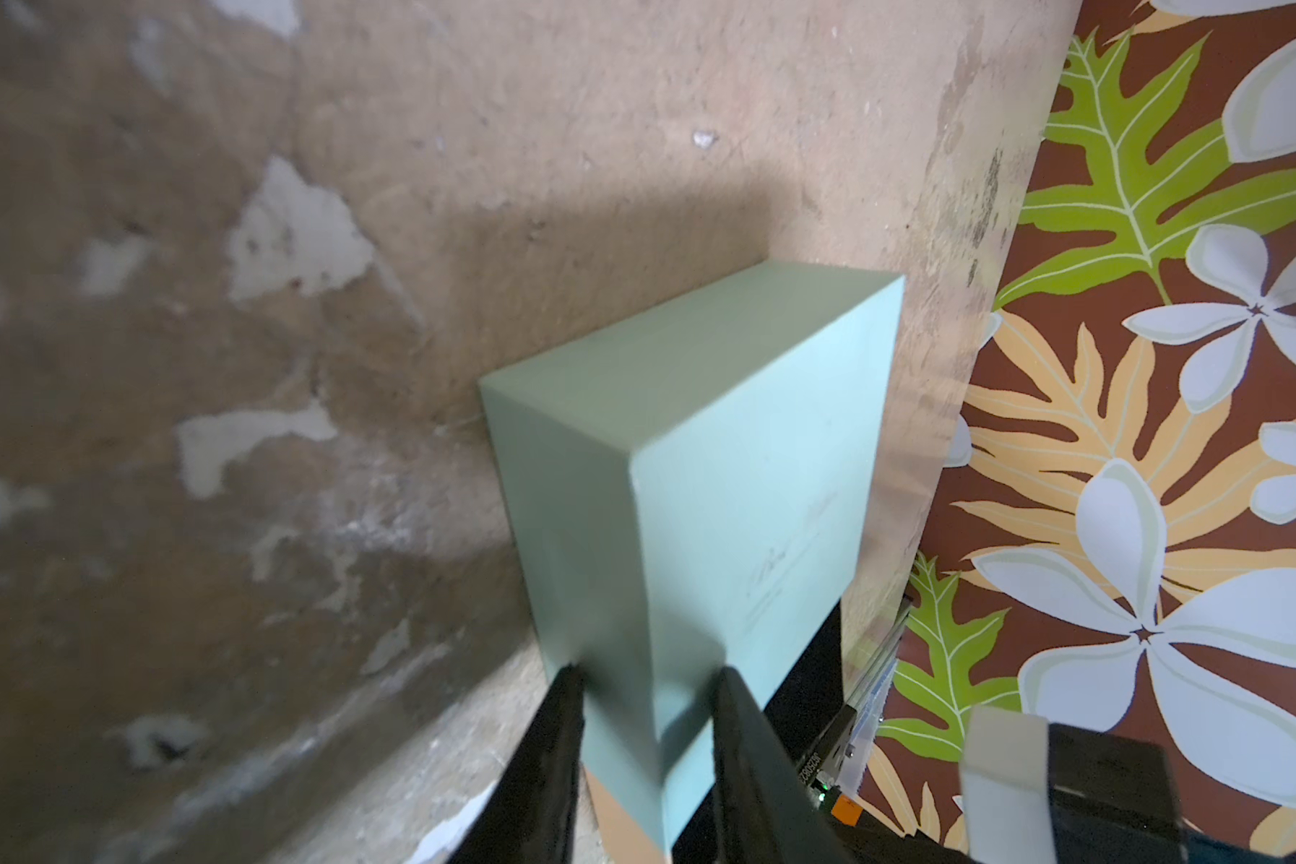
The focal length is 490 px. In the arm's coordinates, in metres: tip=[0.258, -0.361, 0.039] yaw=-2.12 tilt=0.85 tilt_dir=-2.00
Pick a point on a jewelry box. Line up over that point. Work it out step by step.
Jewelry box: at (715, 447)
Spot straight below the gripper: (652, 698)
Error right in the image ≈ 0.003 m
Error up in the image ≈ 0.053 m
Image right, in the arm's axes = (cos(yaw), sin(yaw)) = (cos(-2.12), sin(-2.12)) = (-0.522, -0.853)
Image up, in the arm's axes = (-sin(yaw), cos(yaw)) = (0.853, -0.522)
Move = error right × image right + error up × image up = 0.003 × (-0.522, -0.853) + 0.053 × (0.853, -0.522) = (0.044, -0.030) m
Goal = tip + move = (0.258, -0.361) + (0.044, -0.030) = (0.302, -0.391) m
Distance to move = √(0.044² + (-0.030)²) = 0.053 m
Lined up before moving (within 0.02 m)? 0.053 ≥ 0.02, so no
